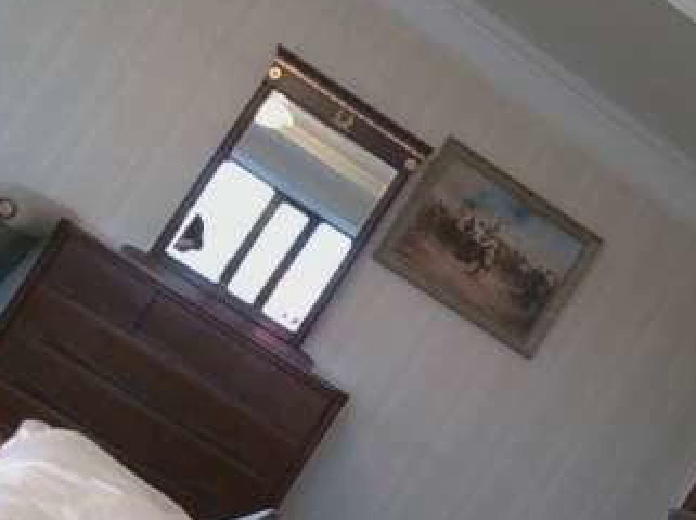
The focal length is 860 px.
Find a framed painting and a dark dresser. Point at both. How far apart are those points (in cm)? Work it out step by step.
Framed painting: pixel (488, 245), depth: about 356.1 cm
Dark dresser: pixel (146, 373), depth: about 292.9 cm
Difference in the image plane: about 131.6 cm
Depth difference = 356.1 - 292.9 = 63.2 cm
Distance = sqrt(difference in the image plane^2 + depth difference^2) = sqrt(131.6^2 + 63.2^2) = 146.0 cm
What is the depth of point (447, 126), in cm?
351.6
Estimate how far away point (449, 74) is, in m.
3.508
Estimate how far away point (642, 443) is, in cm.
370.9
